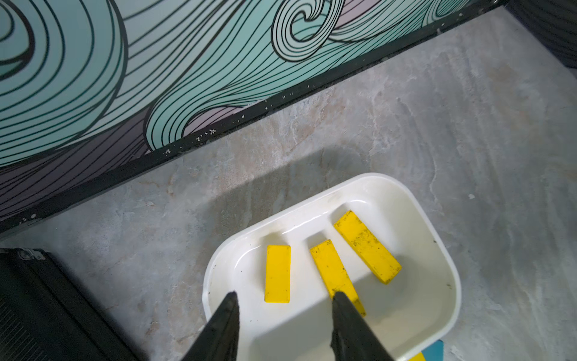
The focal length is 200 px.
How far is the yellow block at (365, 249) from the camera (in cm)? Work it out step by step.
Real span ≈ 3.2 cm
Endpoints: (358, 255), (377, 239)
Span in pixels = √((377 - 358)² + (255 - 239)²) = 25 px
Distance = focal length × real span / span in pixels = 200 × 3.2 / 25 = 25.6 cm
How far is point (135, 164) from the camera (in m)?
0.31
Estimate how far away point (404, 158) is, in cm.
30.9
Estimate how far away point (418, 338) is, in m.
0.19
